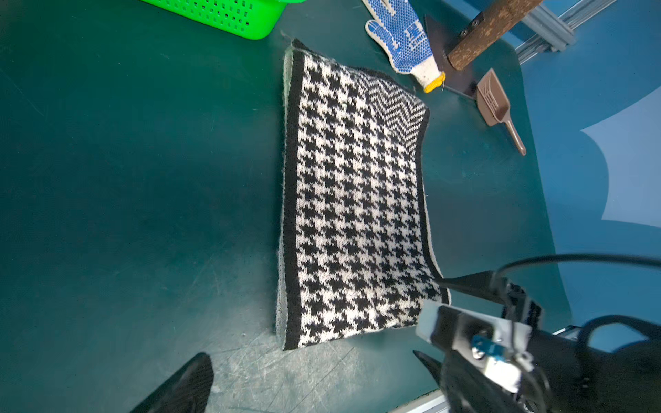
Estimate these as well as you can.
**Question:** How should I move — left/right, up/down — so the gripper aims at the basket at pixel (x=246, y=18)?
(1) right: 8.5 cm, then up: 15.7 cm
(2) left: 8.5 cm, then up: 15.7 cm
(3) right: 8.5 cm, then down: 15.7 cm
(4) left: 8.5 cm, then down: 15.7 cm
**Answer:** (2) left: 8.5 cm, then up: 15.7 cm

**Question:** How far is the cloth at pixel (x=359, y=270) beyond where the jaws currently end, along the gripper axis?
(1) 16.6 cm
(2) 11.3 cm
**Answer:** (1) 16.6 cm

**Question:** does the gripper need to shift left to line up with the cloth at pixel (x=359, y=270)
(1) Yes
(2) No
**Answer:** (2) No

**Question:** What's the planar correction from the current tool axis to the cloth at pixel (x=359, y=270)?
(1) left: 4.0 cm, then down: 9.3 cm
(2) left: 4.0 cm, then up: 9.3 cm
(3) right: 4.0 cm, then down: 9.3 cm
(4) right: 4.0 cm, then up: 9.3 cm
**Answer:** (3) right: 4.0 cm, then down: 9.3 cm

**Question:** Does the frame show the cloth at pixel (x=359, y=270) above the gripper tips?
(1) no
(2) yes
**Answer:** (2) yes

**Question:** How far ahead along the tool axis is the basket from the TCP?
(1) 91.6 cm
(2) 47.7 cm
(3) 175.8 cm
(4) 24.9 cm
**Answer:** (4) 24.9 cm

